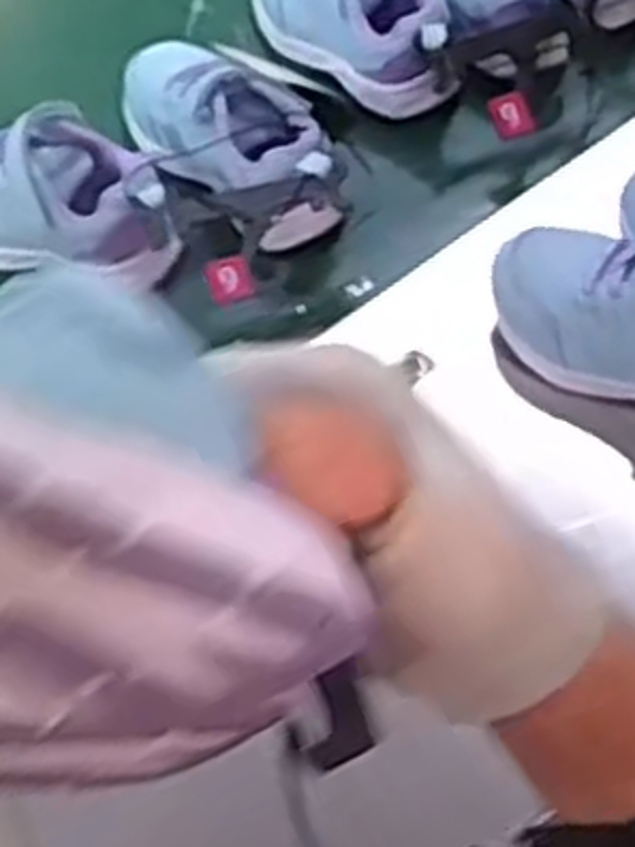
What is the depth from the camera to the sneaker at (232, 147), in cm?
76.5
